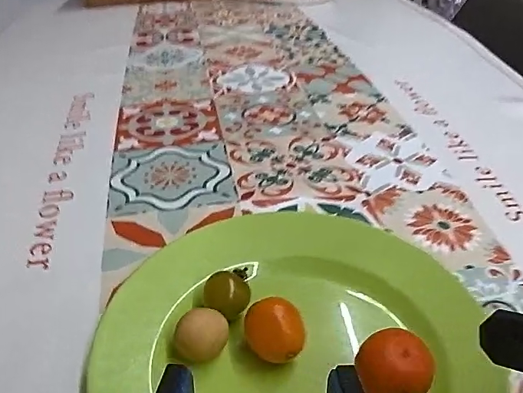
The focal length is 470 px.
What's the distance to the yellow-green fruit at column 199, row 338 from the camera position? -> About 0.228 meters.
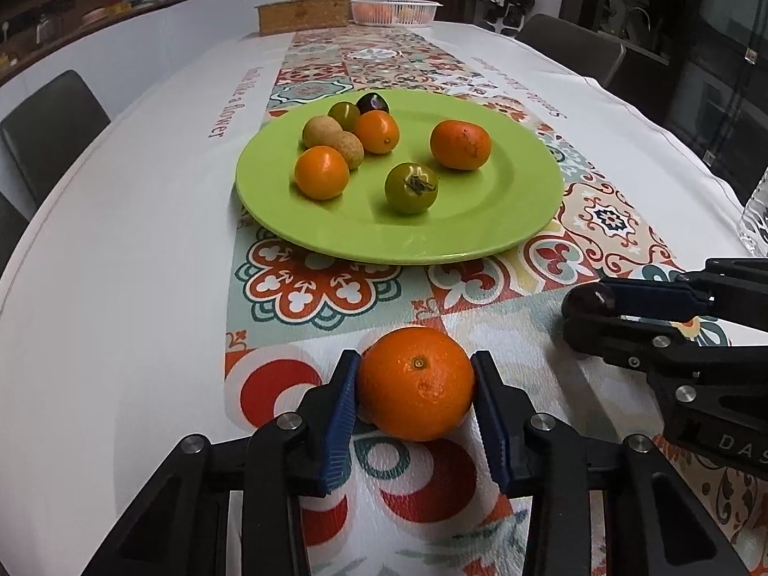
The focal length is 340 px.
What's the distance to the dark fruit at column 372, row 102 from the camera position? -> About 0.236 meters.
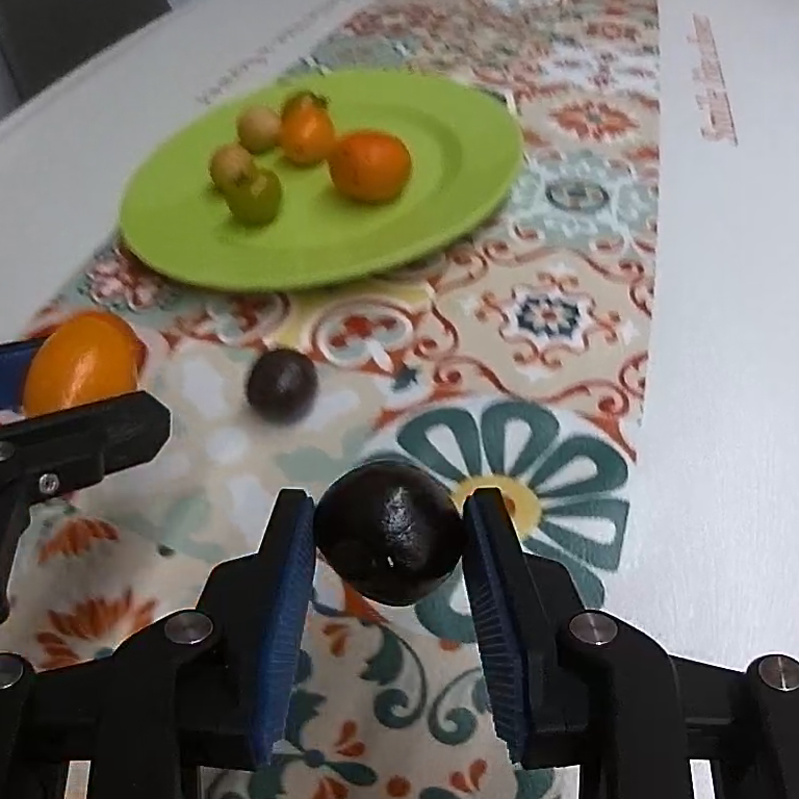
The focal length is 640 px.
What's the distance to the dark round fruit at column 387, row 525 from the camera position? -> About 0.108 meters.
